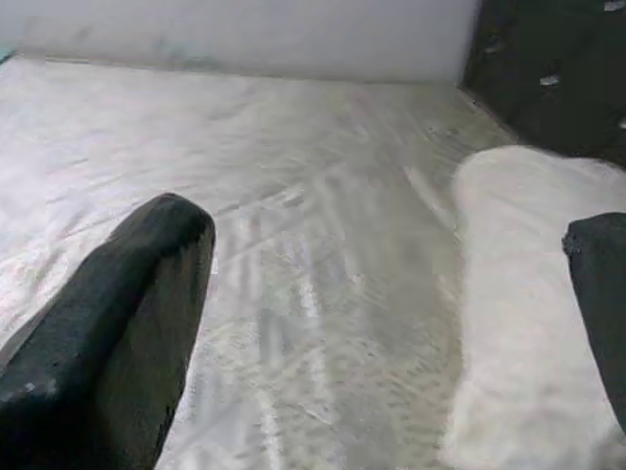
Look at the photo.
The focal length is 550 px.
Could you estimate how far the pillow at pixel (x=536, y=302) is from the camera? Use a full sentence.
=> From the look of it, the pillow at pixel (x=536, y=302) is 58.5 centimeters from the camera.
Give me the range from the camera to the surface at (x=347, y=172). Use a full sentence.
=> The distance between the lens and the surface at (x=347, y=172) is 106.7 centimeters.
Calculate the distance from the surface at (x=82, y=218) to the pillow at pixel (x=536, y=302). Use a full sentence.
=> The 3D distance between the surface at (x=82, y=218) and the pillow at pixel (x=536, y=302) comes to 65.5 centimeters.
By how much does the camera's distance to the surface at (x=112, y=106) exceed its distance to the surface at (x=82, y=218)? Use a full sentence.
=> How much farther the surface at (x=112, y=106) is than the surface at (x=82, y=218) from the camera: 36.3 centimeters.
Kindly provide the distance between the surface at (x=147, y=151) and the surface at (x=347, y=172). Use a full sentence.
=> The actual distance between the surface at (x=147, y=151) and the surface at (x=347, y=172) is close to 38.3 centimeters.
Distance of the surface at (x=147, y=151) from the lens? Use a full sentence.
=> In camera coordinates, the surface at (x=147, y=151) has a depth of 105.4 centimeters.
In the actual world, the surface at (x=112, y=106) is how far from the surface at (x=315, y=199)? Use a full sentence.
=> Between the surface at (x=112, y=106) and the surface at (x=315, y=199), the distance is 55.2 centimeters.
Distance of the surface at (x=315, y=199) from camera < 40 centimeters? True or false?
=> false
